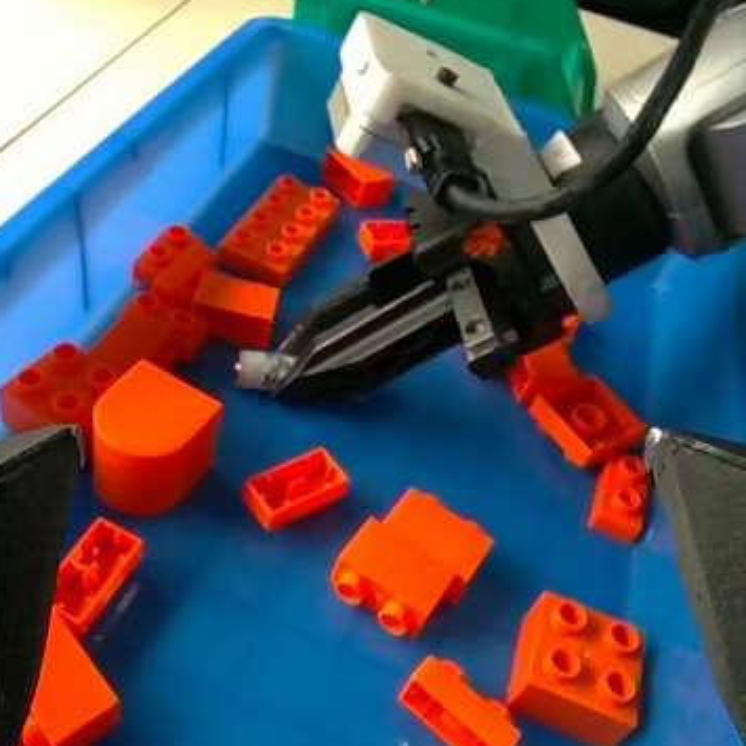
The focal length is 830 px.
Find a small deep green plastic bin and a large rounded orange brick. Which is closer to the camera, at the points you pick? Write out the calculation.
Small deep green plastic bin: at (505, 11), depth: about 45.2 cm
Large rounded orange brick: at (154, 425), depth: about 22.8 cm
Compare the depths: 22.8 < 45.2
Closer: large rounded orange brick
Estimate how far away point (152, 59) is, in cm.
44.0
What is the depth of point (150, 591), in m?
0.224
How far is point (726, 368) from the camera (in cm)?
26.5
